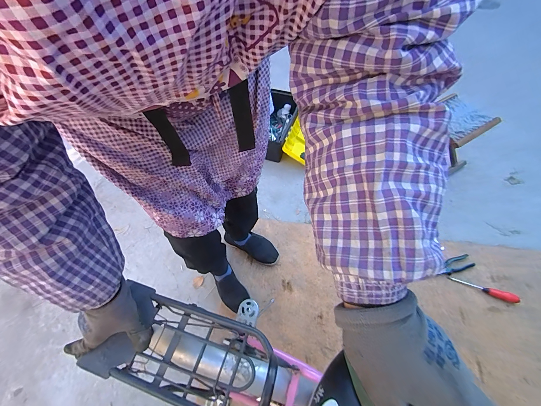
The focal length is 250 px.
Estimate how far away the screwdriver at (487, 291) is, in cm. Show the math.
Edges: (447, 277), (520, 301)
True size across the view ≈ 29.5 cm
Size in pixels = sqrt((520 - 447)^2 + (301 - 277)^2) = 77 px
Depth = focal length * true size / size in pixels = 250 * 29.5 / 77 = 95.8 cm
